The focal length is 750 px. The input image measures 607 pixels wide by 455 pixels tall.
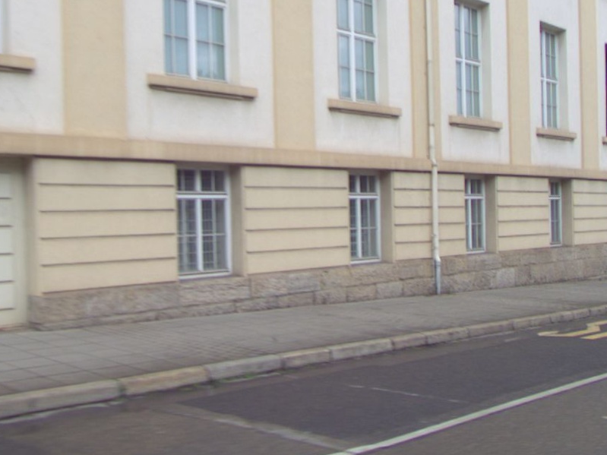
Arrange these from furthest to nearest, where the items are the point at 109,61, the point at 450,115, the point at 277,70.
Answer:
the point at 450,115
the point at 277,70
the point at 109,61

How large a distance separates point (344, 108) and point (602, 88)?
1296 cm

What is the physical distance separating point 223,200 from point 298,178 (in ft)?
5.15

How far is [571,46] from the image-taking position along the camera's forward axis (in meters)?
23.7

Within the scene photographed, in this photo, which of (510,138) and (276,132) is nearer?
(276,132)

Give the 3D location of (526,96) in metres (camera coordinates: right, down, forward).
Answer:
(6.03, -3.45, 21.46)

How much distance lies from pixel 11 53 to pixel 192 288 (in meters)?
4.67

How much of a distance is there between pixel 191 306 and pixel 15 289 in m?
3.04

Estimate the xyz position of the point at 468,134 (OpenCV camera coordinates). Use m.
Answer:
(4.08, -2.24, 19.41)

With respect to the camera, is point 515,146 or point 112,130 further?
point 515,146

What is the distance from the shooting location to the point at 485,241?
67.2ft

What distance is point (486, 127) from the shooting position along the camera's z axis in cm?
2013

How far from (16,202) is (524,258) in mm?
14476

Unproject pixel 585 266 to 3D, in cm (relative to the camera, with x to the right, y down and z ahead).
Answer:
(837, 115, 2368)

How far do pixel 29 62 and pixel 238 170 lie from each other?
4387 mm

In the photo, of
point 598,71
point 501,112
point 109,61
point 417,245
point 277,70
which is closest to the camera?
point 109,61

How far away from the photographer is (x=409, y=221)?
17.4m

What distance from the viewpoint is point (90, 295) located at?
11.2 metres

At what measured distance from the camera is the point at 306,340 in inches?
404

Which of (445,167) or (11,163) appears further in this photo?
(445,167)

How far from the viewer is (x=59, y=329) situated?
35.2 feet

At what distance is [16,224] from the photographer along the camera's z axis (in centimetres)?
1082

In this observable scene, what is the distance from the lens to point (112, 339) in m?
9.93
